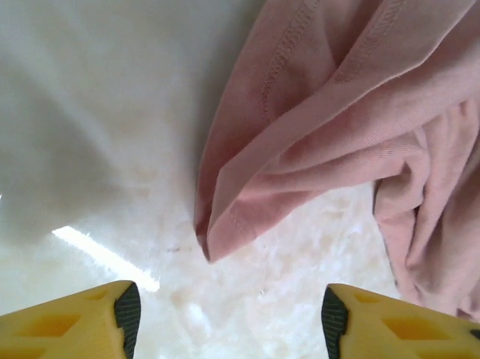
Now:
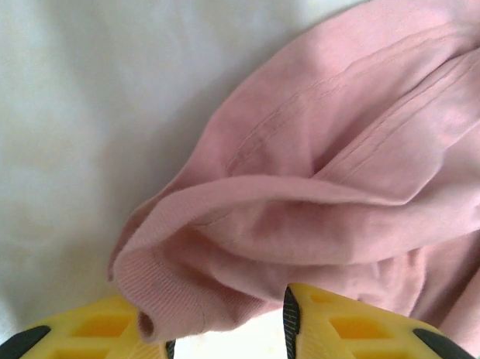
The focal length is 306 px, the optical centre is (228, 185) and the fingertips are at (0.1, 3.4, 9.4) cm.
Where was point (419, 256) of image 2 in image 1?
[468, 107]
